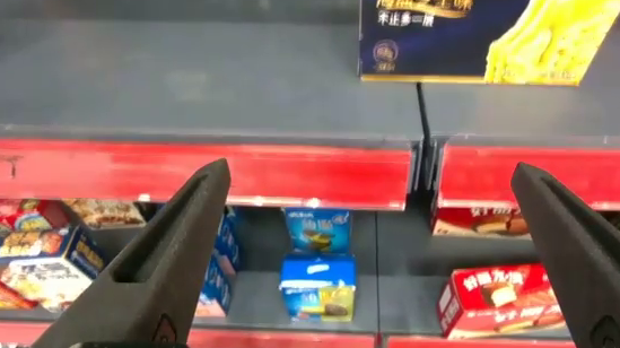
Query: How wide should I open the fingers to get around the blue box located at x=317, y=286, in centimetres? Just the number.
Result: 9.7
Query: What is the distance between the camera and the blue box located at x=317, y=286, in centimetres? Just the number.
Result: 46.8
